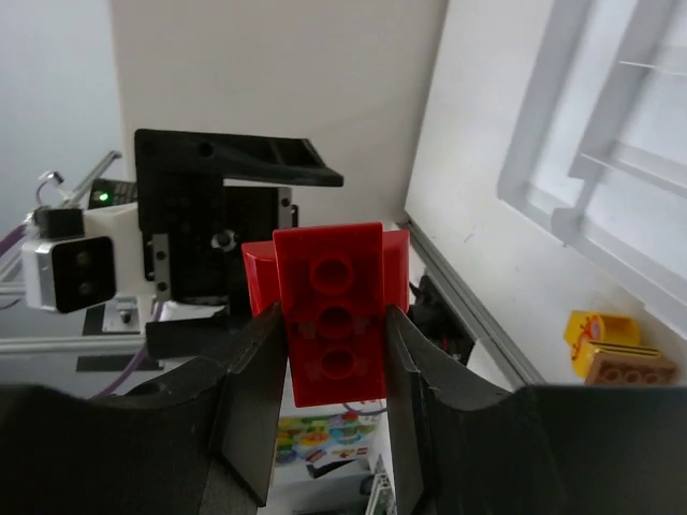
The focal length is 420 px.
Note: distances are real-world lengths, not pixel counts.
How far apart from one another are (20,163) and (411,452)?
2346 mm

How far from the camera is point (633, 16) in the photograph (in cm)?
34.0

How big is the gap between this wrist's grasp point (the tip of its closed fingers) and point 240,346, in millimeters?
54

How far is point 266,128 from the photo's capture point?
0.78 m

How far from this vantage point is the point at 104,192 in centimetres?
30.6

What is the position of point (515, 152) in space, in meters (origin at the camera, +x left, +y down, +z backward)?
(-0.191, -0.119, -0.491)

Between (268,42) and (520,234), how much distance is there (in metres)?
0.52

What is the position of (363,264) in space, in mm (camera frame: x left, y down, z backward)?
(-3, 3, -128)

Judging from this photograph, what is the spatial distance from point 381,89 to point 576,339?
22.85 inches

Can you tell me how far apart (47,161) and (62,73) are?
1.323 feet

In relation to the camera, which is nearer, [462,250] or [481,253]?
[481,253]

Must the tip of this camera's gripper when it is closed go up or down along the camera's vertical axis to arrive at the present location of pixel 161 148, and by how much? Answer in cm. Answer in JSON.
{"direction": "up", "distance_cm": 7.8}

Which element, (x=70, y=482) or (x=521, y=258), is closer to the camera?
(x=70, y=482)

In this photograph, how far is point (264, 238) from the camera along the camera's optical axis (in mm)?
293

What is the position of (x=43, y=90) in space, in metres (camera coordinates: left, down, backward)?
(1.271, -0.673, -1.710)

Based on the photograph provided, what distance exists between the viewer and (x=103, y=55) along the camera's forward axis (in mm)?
1676

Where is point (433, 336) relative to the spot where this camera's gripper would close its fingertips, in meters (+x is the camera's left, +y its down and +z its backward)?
(-0.136, 0.114, -0.537)

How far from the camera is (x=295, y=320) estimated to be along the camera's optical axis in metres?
0.13

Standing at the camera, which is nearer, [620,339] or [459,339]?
[620,339]

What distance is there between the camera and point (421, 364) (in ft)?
0.29

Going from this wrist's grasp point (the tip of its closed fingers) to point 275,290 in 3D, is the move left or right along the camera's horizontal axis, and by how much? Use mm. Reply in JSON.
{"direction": "left", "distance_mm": 21}

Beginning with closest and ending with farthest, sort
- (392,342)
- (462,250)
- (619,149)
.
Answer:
(392,342)
(619,149)
(462,250)

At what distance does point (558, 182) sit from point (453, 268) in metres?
0.26

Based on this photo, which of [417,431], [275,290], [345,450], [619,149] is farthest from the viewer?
[345,450]

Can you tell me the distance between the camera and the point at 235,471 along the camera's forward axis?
80 mm

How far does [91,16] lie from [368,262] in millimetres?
1993

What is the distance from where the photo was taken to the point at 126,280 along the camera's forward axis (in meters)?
0.27
